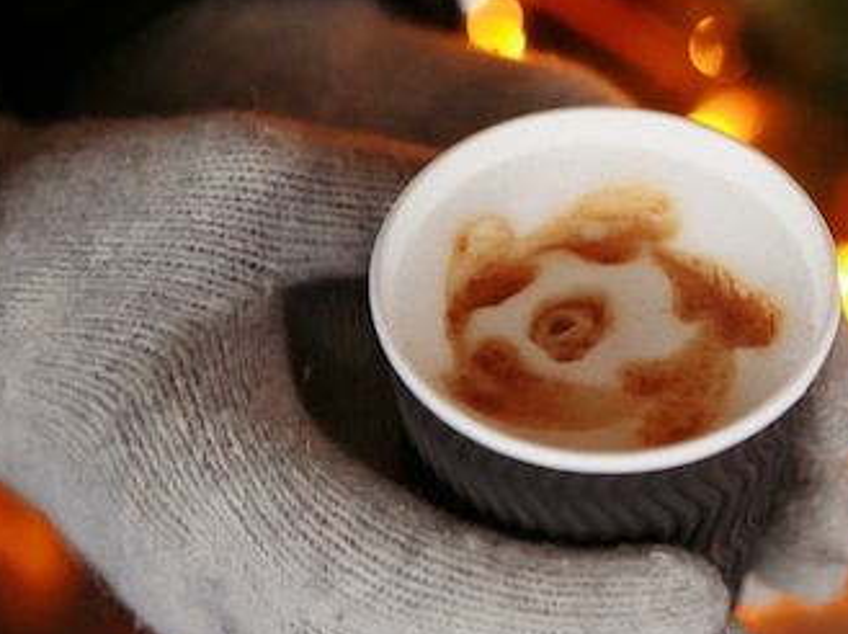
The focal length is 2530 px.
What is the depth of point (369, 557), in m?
0.47
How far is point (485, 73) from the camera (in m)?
0.54
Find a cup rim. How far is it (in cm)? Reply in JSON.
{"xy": [601, 457], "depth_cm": 43.3}
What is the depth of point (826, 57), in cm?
70.6
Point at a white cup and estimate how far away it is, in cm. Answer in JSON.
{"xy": [604, 326], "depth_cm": 47.4}
